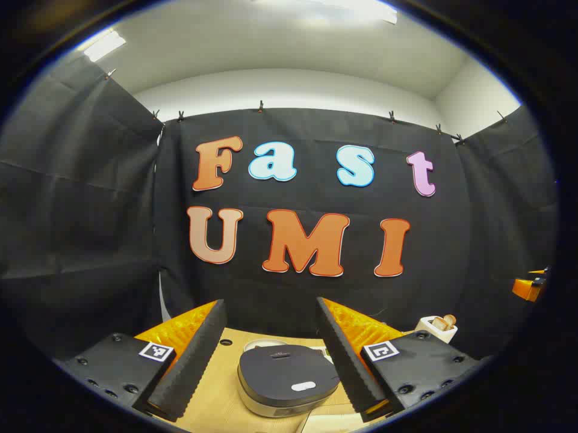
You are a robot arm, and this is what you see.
How far away from the viewer does pixel (x=420, y=261) sit (m)?

0.789

Find the distance between pixel (x=396, y=217) and the camera. In m, please.

0.825

Distance of pixel (x=408, y=319) from the lens (m)?

0.757

Estimate the distance between the camera and pixel (x=167, y=260). In m, please.

0.949

ok so pixel (x=290, y=364) and pixel (x=227, y=331), which one is further away from the camera in this shot

pixel (x=227, y=331)

